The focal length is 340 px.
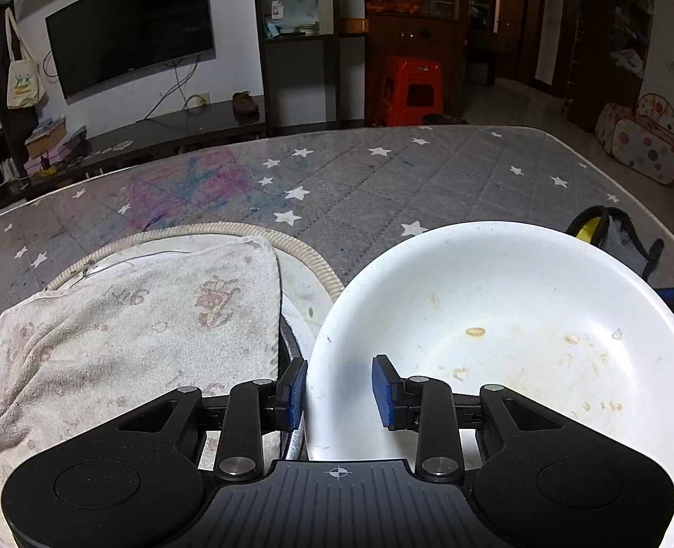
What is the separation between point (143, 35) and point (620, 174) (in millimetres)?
3478

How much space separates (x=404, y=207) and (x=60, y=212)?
426mm

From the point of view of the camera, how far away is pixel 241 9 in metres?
1.53

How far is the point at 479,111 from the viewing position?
261.2 cm

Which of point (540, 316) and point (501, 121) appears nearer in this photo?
point (540, 316)

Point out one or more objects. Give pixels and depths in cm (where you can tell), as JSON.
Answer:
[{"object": "towel", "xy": [124, 322], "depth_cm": 21.5}, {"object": "cloth", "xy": [617, 239]}]

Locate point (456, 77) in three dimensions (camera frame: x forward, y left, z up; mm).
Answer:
(2048, -834, 1393)

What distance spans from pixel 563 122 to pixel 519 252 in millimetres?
3674

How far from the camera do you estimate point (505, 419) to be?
0.243 ft

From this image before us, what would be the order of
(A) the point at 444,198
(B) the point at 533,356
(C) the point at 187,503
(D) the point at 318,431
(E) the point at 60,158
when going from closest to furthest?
1. (C) the point at 187,503
2. (D) the point at 318,431
3. (B) the point at 533,356
4. (A) the point at 444,198
5. (E) the point at 60,158

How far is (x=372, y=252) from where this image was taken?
10.17 inches

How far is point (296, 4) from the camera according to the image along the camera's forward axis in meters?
1.33

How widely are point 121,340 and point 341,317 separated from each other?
16.0cm

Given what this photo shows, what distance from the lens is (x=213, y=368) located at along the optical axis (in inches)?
7.49

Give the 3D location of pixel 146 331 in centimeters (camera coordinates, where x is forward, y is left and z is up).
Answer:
(20.9, 13.0, -3.9)

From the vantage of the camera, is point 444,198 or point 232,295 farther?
point 444,198

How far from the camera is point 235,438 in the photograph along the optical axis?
7.0 cm

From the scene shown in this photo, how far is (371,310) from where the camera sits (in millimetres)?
165
